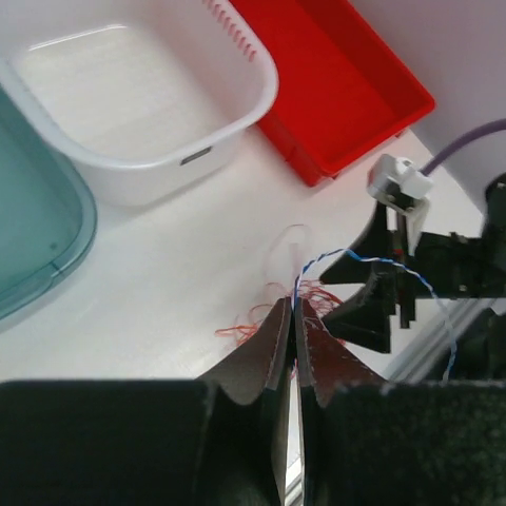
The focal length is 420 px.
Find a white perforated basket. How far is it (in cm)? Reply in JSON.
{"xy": [146, 90], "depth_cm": 62.7}
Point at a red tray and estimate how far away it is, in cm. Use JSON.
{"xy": [350, 95], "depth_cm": 75.9}
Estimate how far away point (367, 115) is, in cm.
75.5
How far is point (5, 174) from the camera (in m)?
0.530
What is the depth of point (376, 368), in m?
0.591
